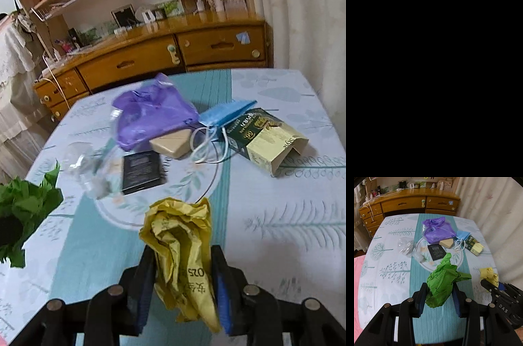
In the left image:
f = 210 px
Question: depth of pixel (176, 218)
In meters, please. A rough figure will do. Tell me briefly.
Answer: Looking through the camera, pixel (176, 218) is about 0.10 meters away.

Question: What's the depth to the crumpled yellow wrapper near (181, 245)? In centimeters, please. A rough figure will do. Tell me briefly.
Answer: The crumpled yellow wrapper near (181, 245) lies at roughly 9 centimeters from the camera.

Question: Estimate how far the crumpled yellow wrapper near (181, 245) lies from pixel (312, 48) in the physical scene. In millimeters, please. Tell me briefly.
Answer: Taking depth into account, pixel (312, 48) and the crumpled yellow wrapper near (181, 245) are 504 millimeters apart.

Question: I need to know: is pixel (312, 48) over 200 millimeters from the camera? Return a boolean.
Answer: true

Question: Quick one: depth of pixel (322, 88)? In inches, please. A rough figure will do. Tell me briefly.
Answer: The camera is separated from pixel (322, 88) by 12 inches.

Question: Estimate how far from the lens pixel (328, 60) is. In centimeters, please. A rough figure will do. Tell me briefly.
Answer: From the viewpoint of this photo, pixel (328, 60) is 26 centimeters away.

